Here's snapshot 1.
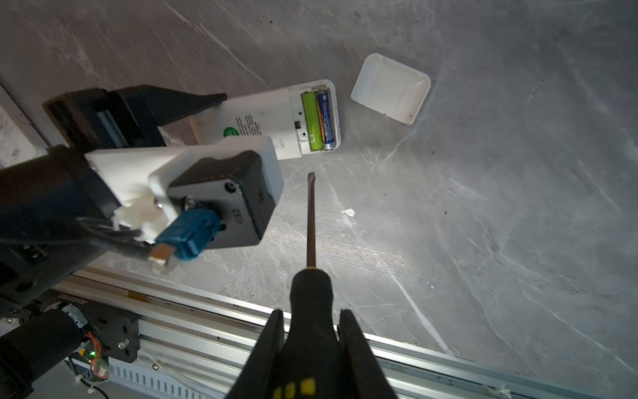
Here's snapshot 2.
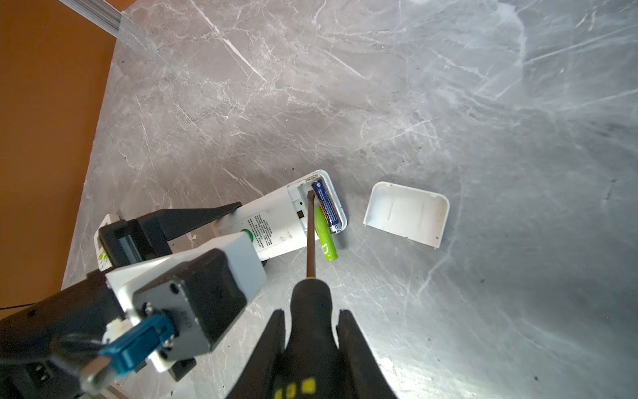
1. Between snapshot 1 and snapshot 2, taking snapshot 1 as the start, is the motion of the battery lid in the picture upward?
No
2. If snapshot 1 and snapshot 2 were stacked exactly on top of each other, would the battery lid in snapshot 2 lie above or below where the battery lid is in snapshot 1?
Below
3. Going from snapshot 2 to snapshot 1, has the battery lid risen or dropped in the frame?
Risen
